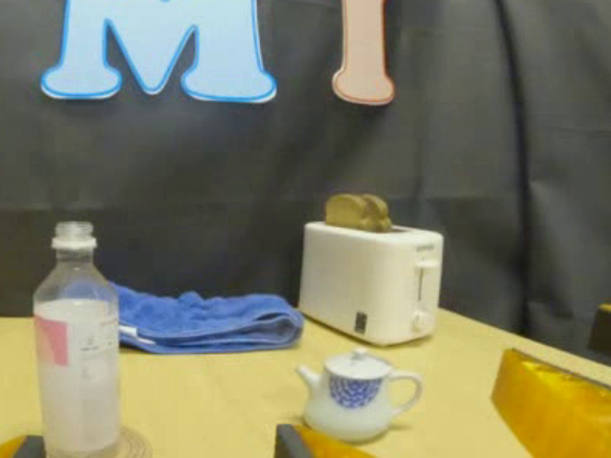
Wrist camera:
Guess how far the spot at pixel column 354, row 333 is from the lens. 716 mm
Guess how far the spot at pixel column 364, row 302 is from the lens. 704 mm
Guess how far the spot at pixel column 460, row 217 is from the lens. 968 mm
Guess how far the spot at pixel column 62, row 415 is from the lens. 296 mm
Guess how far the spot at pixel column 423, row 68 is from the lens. 952 mm
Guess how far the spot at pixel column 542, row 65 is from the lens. 883 mm
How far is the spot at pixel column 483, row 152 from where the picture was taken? 995 mm
